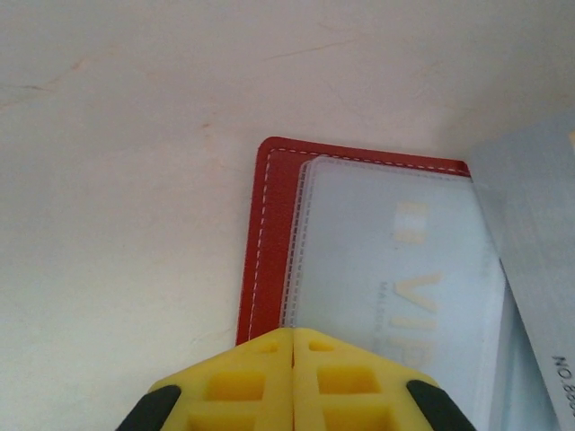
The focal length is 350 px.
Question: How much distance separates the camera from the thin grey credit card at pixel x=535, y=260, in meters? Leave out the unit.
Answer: 0.087

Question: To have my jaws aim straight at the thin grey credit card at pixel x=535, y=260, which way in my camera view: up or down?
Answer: up

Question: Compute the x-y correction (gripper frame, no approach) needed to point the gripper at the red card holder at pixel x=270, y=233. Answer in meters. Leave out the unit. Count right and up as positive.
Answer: [-0.006, 0.025]

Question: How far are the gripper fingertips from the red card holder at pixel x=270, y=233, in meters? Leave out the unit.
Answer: 0.031

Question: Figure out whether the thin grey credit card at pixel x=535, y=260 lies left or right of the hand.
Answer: right

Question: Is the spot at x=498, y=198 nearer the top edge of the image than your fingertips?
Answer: yes

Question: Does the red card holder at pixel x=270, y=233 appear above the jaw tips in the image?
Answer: yes

